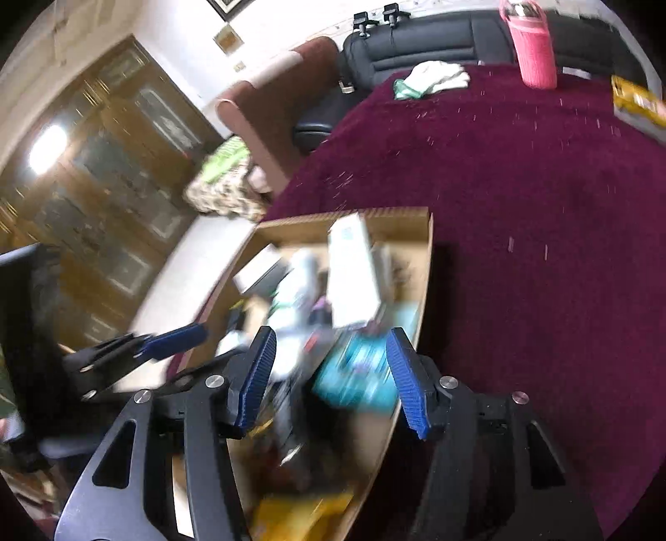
Camera-to-teal packet at (358,374) range? Use a full sentence.
Looking through the camera, the teal packet at (358,374) is about 15.1 centimetres away.
Give me the depth of point (371,211). Use a full sentence.
In this image, the depth of point (371,211) is roughly 27.8 centimetres.
Point (191,292) or point (541,291): which one is farther away from the camera? Use a full sentence.
Of point (191,292) and point (541,291), the one with the larger depth is point (191,292).
Please give distance of the teal packet at (358,374) from point (541,291). Use a full sentence.
Measured in 3D, the distance from the teal packet at (358,374) to point (541,291) is 15.1 centimetres.
